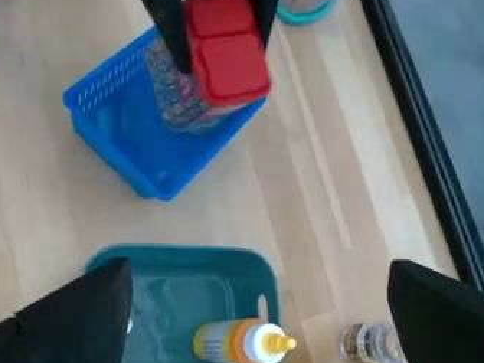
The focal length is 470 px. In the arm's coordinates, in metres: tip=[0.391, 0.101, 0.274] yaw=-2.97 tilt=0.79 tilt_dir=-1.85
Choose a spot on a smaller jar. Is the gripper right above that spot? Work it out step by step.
Smaller jar: pixel (369, 344)
Where the gripper would land: (82, 339)
Offset right in the image ~ 0.253 m
Offset up in the image ~ 0.001 m
Image right, in the arm's axes = (cos(yaw), sin(yaw)) = (cos(-2.97), sin(-2.97)) = (-0.985, -0.171)
Image up, in the arm's axes = (-sin(yaw), cos(yaw)) = (0.171, -0.985)
Move = offset right * image right + offset up * image up = 0.253 * (-0.985, -0.171) + 0.001 * (0.171, -0.985) = (-0.249, -0.044) m
New position = tip + move = (0.391, 0.101) + (-0.249, -0.044) = (0.142, 0.057) m
Distance to move = sqrt((-0.249)**2 + (-0.044)**2) = 0.253 m
Lined up (within 0.02 m)? 0.253 >= 0.02, so no
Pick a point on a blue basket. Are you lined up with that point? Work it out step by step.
Blue basket: pixel (157, 157)
Where the gripper would land: (82, 339)
Offset right in the image ~ 0.049 m
Offset up in the image ~ 0.161 m
Image right, in the arm's axes = (cos(yaw), sin(yaw)) = (cos(-2.97), sin(-2.97)) = (-0.985, -0.171)
Image up, in the arm's axes = (-sin(yaw), cos(yaw)) = (0.171, -0.985)
Move = offset right * image right + offset up * image up = 0.049 * (-0.985, -0.171) + 0.161 * (0.171, -0.985) = (-0.021, -0.167) m
New position = tip + move = (0.391, 0.101) + (-0.021, -0.167) = (0.370, -0.066) m
Distance to move = sqrt((-0.021)**2 + (-0.167)**2) = 0.168 m
Lined up (within 0.02 m)? 0.168 >= 0.02, so no
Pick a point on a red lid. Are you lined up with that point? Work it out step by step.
Red lid: pixel (225, 43)
Where the gripper would land: (82, 339)
Offset right in the image ~ 0.040 m
Offset up in the image ~ 0.161 m
Image right, in the arm's axes = (cos(yaw), sin(yaw)) = (cos(-2.97), sin(-2.97)) = (-0.985, -0.171)
Image up, in the arm's axes = (-sin(yaw), cos(yaw)) = (0.171, -0.985)
Move = offset right * image right + offset up * image up = 0.040 * (-0.985, -0.171) + 0.161 * (0.171, -0.985) = (-0.012, -0.165) m
New position = tip + move = (0.391, 0.101) + (-0.012, -0.165) = (0.379, -0.064) m
Distance to move = sqrt((-0.012)**2 + (-0.165)**2) = 0.165 m
Lined up (within 0.02 m)? 0.165 >= 0.02, so no
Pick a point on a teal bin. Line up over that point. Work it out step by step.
Teal bin: pixel (202, 284)
Where the gripper would land: (82, 339)
Offset right in the image ~ 0.097 m
Offset up in the image ~ 0.050 m
Image right, in the arm's axes = (cos(yaw), sin(yaw)) = (cos(-2.97), sin(-2.97)) = (-0.985, -0.171)
Image up, in the arm's axes = (-sin(yaw), cos(yaw)) = (0.171, -0.985)
Move = offset right * image right + offset up * image up = 0.097 * (-0.985, -0.171) + 0.050 * (0.171, -0.985) = (-0.087, -0.066) m
New position = tip + move = (0.391, 0.101) + (-0.087, -0.066) = (0.304, 0.035) m
Distance to move = sqrt((-0.087)**2 + (-0.066)**2) = 0.109 m
Lined up already (within 0.02 m)? 0.109 >= 0.02, so no
